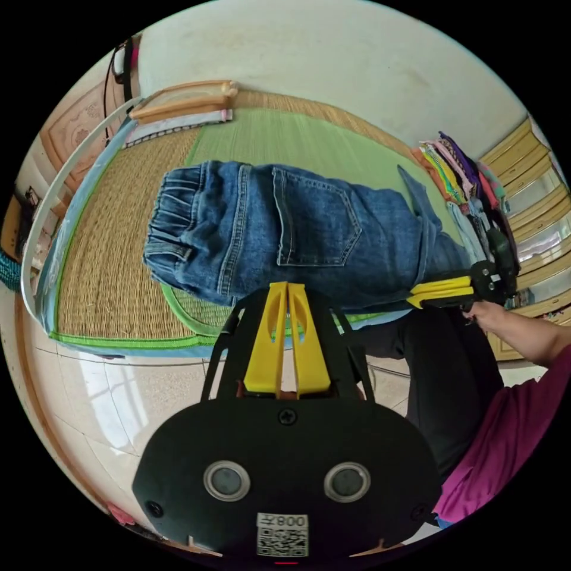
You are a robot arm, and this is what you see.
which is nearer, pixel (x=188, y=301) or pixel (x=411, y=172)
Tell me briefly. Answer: Going with pixel (x=188, y=301).
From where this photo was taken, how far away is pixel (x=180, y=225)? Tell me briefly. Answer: 24.9 centimetres from the camera.
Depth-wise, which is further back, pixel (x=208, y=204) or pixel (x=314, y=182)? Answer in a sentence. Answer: Pixel (x=314, y=182) is the more distant one.
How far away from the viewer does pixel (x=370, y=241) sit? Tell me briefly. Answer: 42.4 centimetres, roughly.
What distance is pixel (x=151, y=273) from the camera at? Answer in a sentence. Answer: The depth is 25.9 centimetres.
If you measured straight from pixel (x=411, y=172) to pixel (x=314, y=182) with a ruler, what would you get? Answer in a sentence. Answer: It comes to 107.3 centimetres.
